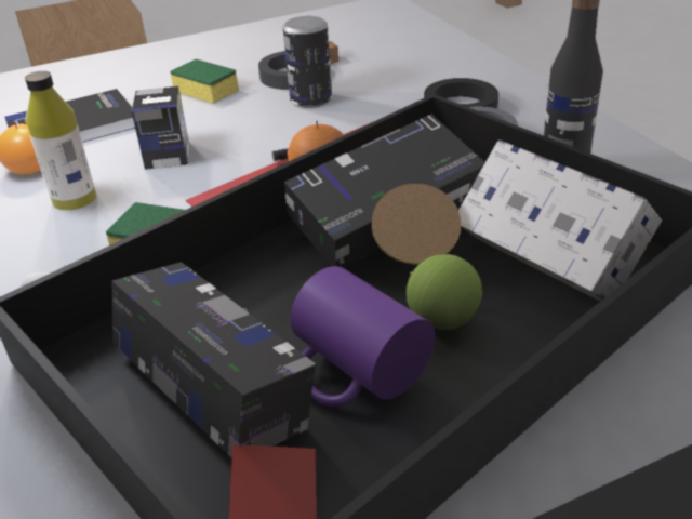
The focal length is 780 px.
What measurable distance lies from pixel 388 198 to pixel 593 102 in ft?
0.943

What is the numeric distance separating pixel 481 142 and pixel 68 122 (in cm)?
50.5

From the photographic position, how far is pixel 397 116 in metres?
0.986

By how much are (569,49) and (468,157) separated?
172 millimetres

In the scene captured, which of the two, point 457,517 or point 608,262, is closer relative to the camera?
point 457,517

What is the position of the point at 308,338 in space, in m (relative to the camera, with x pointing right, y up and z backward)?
(-0.033, -0.071, -0.696)

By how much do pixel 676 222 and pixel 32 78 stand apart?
0.734 meters

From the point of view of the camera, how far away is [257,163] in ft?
3.475

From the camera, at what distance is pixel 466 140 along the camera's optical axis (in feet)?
3.305

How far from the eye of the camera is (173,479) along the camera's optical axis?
633 mm

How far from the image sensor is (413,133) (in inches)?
35.62

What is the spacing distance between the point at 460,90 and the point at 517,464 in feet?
2.291

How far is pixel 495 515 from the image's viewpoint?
1.961 ft

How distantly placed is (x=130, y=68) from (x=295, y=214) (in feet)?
2.095

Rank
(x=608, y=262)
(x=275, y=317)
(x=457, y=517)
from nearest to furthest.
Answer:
(x=457, y=517), (x=608, y=262), (x=275, y=317)

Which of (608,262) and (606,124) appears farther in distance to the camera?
(606,124)

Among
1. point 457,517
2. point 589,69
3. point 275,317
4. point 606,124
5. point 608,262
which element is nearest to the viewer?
point 457,517

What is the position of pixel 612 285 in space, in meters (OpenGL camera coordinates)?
(0.257, -0.026, -0.755)

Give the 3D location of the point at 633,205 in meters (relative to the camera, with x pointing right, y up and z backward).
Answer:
(0.266, 0.050, -0.726)

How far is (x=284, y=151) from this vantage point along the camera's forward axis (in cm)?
103.8

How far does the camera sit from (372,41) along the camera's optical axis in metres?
1.399

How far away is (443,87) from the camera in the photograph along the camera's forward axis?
1179mm

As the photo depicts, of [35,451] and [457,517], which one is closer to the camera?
[457,517]
